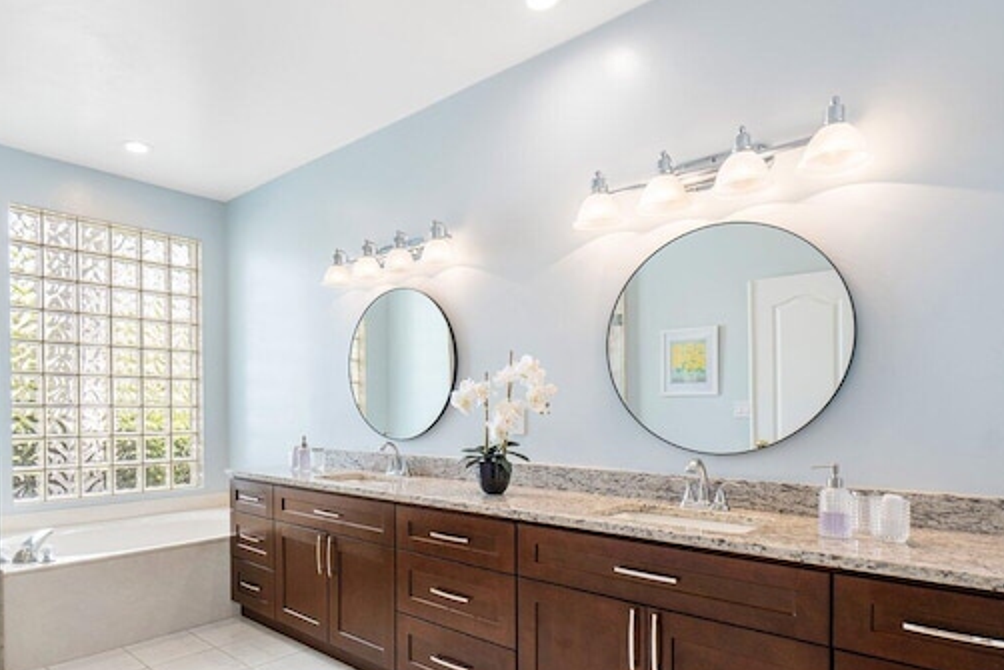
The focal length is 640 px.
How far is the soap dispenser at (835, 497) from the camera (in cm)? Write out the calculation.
Edges: (837, 464), (837, 540)
Actual size: about 20.8 cm
Apparent size = 540 - 464 = 76 px
Depth = focal length * actual size / apparent size = 640 * 20.8 / 76 = 175.2 cm
